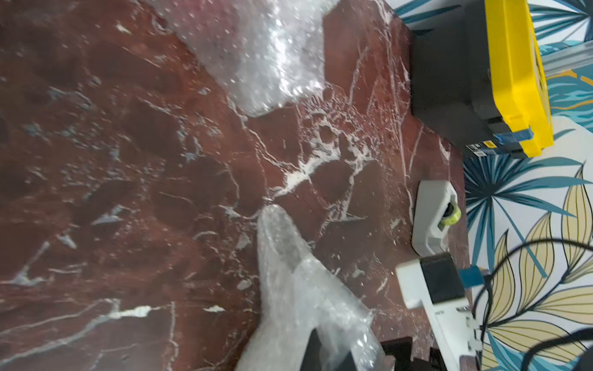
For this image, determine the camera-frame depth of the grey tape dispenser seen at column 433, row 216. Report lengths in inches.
Approximately 17.4 in.
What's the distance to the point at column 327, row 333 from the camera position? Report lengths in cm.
Depth: 9.1 cm.
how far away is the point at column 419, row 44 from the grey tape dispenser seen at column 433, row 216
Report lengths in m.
I get 0.290 m.
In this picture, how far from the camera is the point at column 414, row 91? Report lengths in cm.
About 49.1 cm.
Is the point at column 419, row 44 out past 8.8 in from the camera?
Yes.
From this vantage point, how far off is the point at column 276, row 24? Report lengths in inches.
I'd say 6.2 in.
